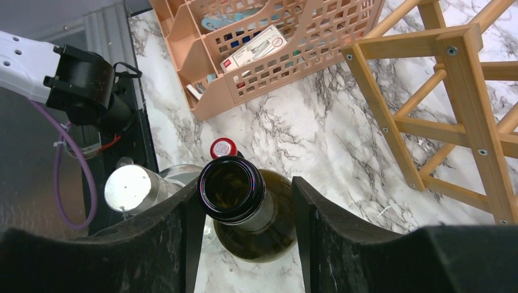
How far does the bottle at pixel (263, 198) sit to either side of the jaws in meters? 0.007 right
